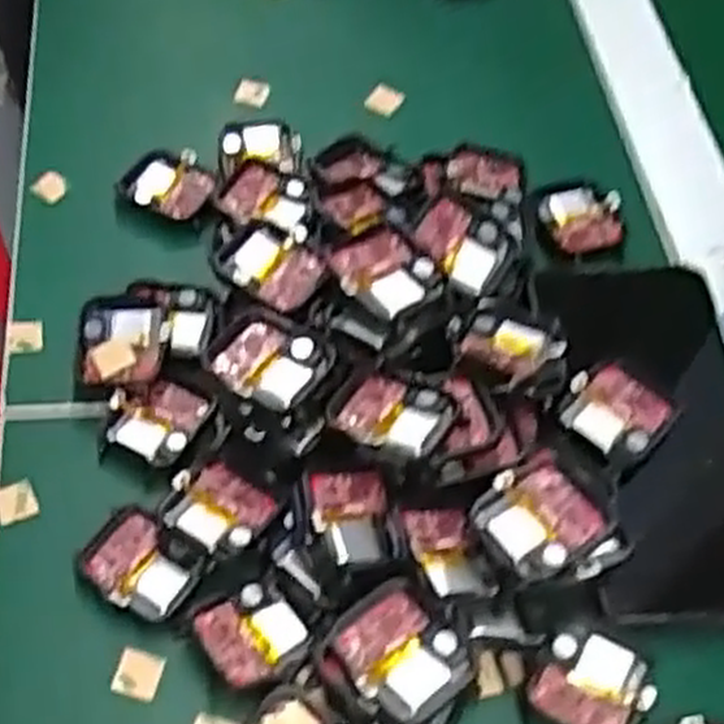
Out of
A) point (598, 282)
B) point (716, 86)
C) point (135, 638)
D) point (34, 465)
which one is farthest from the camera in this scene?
point (716, 86)

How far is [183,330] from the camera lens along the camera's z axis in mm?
429

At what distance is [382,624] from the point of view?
337 mm

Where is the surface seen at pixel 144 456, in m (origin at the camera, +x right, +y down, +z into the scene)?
(-0.086, 0.038, 0.390)

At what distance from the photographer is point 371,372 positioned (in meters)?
0.384

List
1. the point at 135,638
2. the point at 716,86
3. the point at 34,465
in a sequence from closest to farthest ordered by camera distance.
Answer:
1. the point at 135,638
2. the point at 34,465
3. the point at 716,86

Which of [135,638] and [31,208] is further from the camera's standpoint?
[31,208]

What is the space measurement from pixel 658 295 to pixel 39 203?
28.6cm

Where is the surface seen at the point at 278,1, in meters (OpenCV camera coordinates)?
(-0.050, -0.201, 0.590)

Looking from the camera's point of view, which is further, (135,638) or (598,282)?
(598,282)

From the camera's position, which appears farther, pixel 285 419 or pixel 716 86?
pixel 716 86

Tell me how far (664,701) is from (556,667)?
3.5cm

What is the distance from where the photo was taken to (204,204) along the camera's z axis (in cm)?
46.5

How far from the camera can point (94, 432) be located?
39.7 cm

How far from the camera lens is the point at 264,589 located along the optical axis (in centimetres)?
35.8

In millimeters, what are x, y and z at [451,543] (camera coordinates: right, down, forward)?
(30, 64, 359)

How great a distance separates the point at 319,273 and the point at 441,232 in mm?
52

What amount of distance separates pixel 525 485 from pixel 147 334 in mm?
160

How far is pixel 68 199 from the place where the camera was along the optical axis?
1.568 ft

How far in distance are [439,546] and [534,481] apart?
0.136ft

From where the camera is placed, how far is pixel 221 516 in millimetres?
364

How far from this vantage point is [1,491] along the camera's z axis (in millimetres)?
377

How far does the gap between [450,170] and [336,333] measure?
0.425 feet
